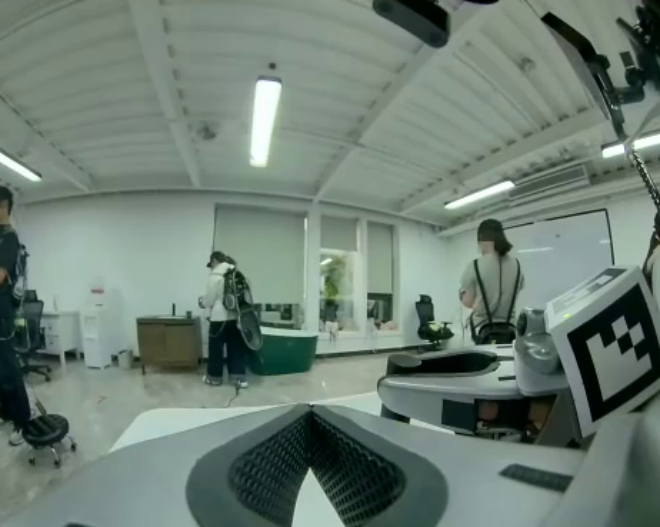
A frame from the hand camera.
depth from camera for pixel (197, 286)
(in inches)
114.8

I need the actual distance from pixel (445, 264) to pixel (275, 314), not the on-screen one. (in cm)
389.5

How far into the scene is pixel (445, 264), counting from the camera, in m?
4.771

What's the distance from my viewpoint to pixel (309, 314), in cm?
351.5

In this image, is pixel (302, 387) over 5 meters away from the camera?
nope

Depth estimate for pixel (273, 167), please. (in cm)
301.2

